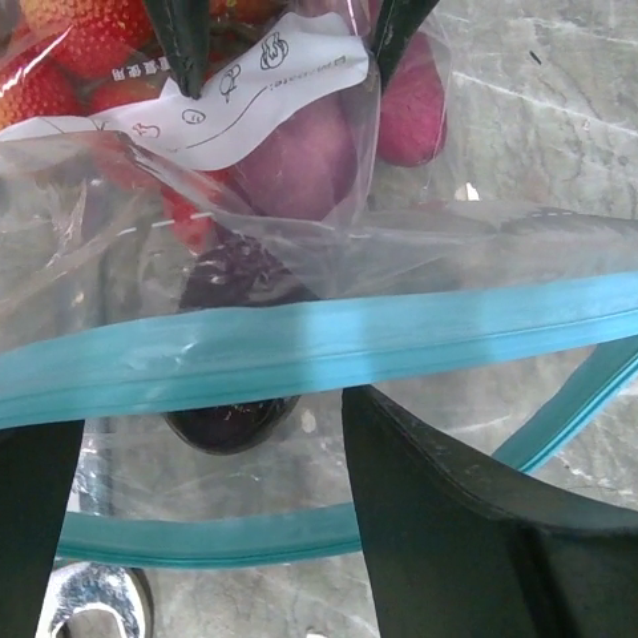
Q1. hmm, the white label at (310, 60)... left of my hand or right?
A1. To reach the white label at (310, 60), the hand has to go right.

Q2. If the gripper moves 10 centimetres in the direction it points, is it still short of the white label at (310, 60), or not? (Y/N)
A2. N.

